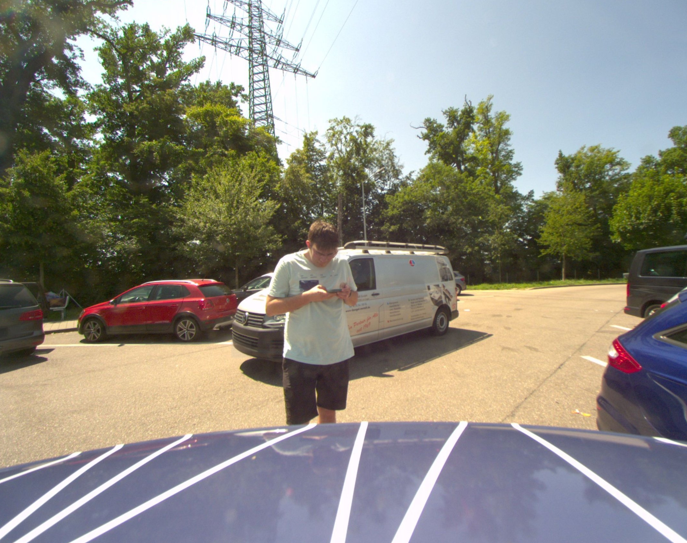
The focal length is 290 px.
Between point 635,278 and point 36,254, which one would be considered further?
point 36,254

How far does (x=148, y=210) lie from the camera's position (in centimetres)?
2143

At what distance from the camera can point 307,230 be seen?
24.1 metres

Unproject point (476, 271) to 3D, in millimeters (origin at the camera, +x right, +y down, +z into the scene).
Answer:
(14678, -35, 30734)

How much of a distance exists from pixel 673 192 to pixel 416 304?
31.1m

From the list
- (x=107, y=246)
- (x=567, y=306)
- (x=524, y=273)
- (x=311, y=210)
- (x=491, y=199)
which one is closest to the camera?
(x=567, y=306)

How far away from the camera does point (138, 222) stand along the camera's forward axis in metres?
22.7

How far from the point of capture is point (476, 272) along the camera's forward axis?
1206 inches

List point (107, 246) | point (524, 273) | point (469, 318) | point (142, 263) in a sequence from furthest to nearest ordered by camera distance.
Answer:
point (524, 273) → point (142, 263) → point (107, 246) → point (469, 318)

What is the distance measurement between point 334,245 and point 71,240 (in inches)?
690

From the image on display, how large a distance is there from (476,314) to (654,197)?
83.0 ft

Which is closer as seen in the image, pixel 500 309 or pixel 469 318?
pixel 469 318

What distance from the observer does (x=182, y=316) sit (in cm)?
711

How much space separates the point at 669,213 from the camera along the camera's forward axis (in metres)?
21.6

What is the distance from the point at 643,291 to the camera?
20.5ft

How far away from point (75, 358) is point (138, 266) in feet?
52.8

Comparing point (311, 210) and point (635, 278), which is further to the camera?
point (311, 210)

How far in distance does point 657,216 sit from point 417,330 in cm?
2998

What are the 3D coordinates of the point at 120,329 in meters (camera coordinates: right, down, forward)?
(-5.24, 1.40, 7.40)

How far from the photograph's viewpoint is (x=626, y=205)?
24.5 m

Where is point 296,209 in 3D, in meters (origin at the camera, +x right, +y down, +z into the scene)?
(-3.89, -5.33, 25.78)

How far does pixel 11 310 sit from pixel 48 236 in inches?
351

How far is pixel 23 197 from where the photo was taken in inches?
509
